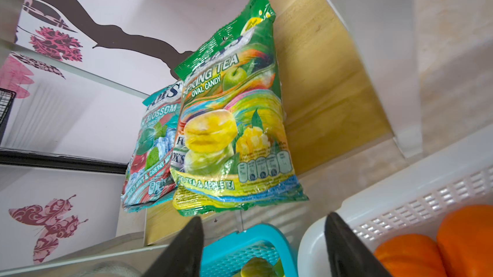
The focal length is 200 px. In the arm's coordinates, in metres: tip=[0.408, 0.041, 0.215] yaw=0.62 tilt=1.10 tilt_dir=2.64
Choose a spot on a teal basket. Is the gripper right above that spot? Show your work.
Teal basket: pixel (261, 242)
Spot straight below the gripper: (301, 222)
Offset right in the picture ~ -0.086 m
Offset up in the picture ~ -0.019 m
Picture right, in the arm's axes = (cos(yaw), sin(yaw)) = (cos(0.62), sin(0.62)) = (0.814, 0.581)
Picture up, in the arm's axes = (-sin(yaw), cos(yaw)) = (-0.581, 0.814)
Move = offset right * picture right + offset up * picture up = -0.086 * (0.814, 0.581) + (-0.019) * (-0.581, 0.814) = (-0.059, -0.065) m
Goal = tip + move = (0.408, 0.041) + (-0.059, -0.065) = (0.349, -0.024) m
Length of the move = sqrt((-0.059)**2 + (-0.065)**2) = 0.088 m
Lined up (within 0.02 m)? 0.088 >= 0.02, so no
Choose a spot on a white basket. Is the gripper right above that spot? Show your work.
White basket: pixel (468, 174)
Spot straight below the gripper: (301, 222)
Offset right in the picture ~ 0.087 m
Offset up in the picture ~ 0.025 m
Picture right, in the arm's axes = (cos(yaw), sin(yaw)) = (cos(0.62), sin(0.62)) = (0.814, 0.581)
Picture up, in the arm's axes = (-sin(yaw), cos(yaw)) = (-0.581, 0.814)
Move = offset right * picture right + offset up * picture up = 0.087 * (0.814, 0.581) + 0.025 * (-0.581, 0.814) = (0.056, 0.071) m
Goal = tip + move = (0.408, 0.041) + (0.056, 0.071) = (0.464, 0.112) m
Length of the move = sqrt(0.056**2 + 0.071**2) = 0.090 m
Lined up (within 0.02 m)? 0.090 >= 0.02, so no
